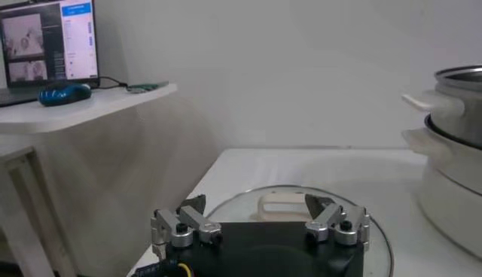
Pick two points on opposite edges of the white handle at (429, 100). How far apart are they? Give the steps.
Physical size: about 8.0 cm
Endpoints: (404, 94), (464, 110)
Size in pixels = sqrt((464 - 404)^2 + (110 - 94)^2) = 62 px
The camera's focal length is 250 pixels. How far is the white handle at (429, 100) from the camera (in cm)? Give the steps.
Depth = focal length * physical size / size in pixels = 250 * 8.0 / 62 = 32.3 cm
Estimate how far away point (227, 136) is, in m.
0.762
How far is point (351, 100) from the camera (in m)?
0.640
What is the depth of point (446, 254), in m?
0.324
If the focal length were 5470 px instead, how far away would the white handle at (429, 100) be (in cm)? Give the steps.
Depth = focal length * physical size / size in pixels = 5470 * 8.0 / 62 = 705.8 cm
